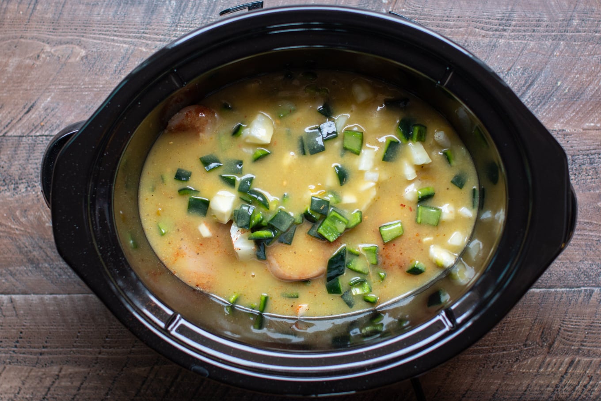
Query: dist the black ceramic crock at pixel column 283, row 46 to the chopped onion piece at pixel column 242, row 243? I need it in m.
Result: 0.152 m
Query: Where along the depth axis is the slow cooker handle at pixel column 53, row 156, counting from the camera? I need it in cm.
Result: 48.4 cm
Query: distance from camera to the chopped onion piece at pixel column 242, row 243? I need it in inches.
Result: 20.0 in
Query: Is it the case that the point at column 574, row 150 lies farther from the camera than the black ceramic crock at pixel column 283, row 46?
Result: Yes
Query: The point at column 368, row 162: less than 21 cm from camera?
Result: No
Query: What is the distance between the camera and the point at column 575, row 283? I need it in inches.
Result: 20.9 in
